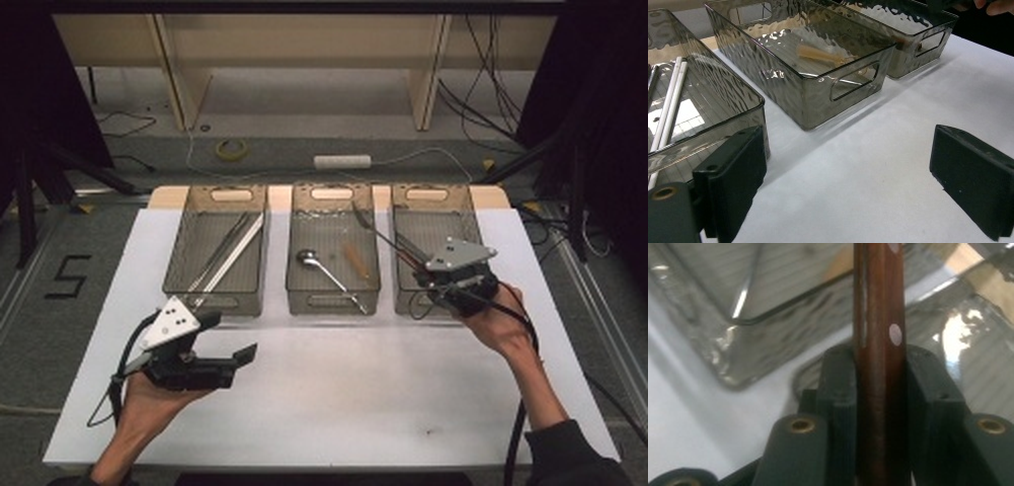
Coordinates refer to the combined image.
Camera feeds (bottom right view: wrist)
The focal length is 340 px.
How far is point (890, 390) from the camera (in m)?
0.08
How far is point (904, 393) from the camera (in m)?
0.08
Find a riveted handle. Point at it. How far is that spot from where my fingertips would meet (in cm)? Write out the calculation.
Where the fingertips would meet: at (873, 369), depth ≈ 11.2 cm
Riveted handle: at (879, 318), depth ≈ 7.8 cm
Ahead = object depth - fingertip depth = 7.8 - 11.2 = -3.4 cm
Right of the fingertips ≈ -0.1 cm
Down from the fingertips ≈ -1.4 cm
Straight-line distance = √(ahead² + right² + down²) = √((-3.4)² + (-0.1)² + (-1.4)²) = 3.7 cm
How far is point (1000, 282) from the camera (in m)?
0.32
